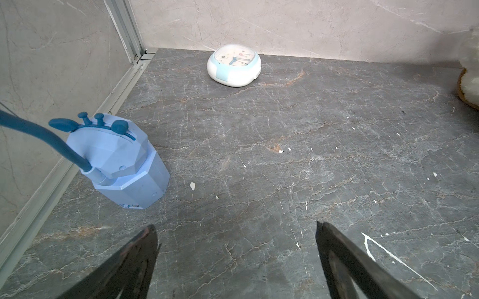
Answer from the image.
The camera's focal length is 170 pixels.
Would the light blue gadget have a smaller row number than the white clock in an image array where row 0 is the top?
no
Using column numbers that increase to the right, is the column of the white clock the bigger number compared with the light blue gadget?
yes
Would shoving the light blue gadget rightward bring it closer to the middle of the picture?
yes
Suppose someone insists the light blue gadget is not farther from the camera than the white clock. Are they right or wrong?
right
